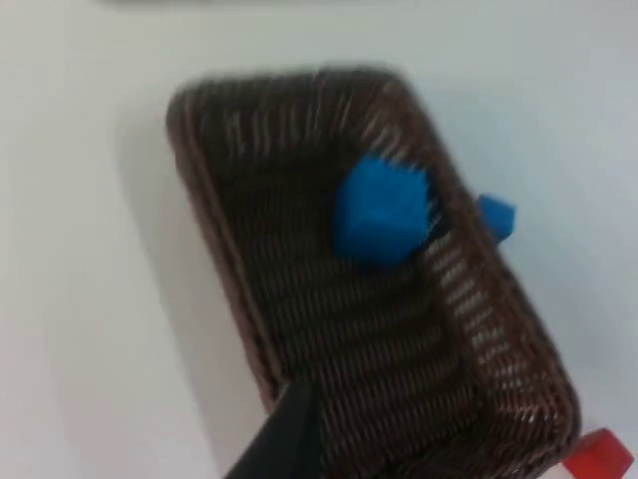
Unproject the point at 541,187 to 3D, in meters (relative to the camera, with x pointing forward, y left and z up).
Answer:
(0.553, -0.197, 0.057)

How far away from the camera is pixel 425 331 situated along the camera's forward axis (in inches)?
17.06

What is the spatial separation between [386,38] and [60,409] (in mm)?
420

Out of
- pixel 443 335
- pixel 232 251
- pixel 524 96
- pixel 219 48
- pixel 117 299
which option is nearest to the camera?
pixel 232 251

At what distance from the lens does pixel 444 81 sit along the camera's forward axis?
0.574 m

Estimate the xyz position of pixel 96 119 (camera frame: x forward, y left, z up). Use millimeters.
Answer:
(437, 161, 93)

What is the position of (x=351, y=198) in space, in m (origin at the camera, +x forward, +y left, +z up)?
(0.407, -0.019, 0.035)

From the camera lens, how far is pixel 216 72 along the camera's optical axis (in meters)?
0.490

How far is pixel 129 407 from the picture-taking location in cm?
36.2

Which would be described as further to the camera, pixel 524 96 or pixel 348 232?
pixel 524 96

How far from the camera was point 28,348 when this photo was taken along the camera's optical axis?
1.180ft

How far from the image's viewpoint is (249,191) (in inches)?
17.22

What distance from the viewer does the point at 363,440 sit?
38.4cm

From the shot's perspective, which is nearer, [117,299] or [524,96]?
[117,299]

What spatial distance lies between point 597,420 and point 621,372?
5.1 centimetres

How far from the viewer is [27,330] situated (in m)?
0.364

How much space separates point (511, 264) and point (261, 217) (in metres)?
0.212

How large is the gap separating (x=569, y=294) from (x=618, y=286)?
5.4 centimetres

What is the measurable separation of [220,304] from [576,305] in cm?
29.1

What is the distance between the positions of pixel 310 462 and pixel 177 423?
256mm

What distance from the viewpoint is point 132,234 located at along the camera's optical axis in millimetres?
409

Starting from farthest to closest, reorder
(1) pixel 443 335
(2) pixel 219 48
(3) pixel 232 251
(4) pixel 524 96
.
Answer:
(4) pixel 524 96 > (2) pixel 219 48 > (1) pixel 443 335 > (3) pixel 232 251

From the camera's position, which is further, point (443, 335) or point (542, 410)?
point (443, 335)
